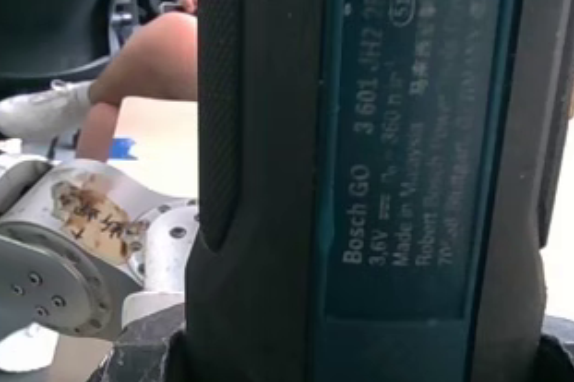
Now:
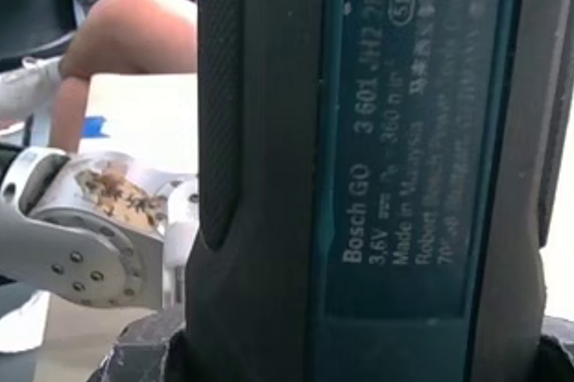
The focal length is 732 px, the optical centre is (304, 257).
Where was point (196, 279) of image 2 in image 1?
on the gripper
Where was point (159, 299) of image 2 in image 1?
hidden
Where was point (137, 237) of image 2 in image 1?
moved
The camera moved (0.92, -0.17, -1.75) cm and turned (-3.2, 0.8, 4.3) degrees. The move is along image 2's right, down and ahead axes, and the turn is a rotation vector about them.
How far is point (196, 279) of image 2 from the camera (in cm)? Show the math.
Match in image 1: it moves with the camera, so can't triangulate
Estimated depth ≈ 7.2 cm
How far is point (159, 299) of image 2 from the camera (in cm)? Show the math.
Match in image 1: hidden, so can't triangulate
Estimated depth ≈ 29.2 cm
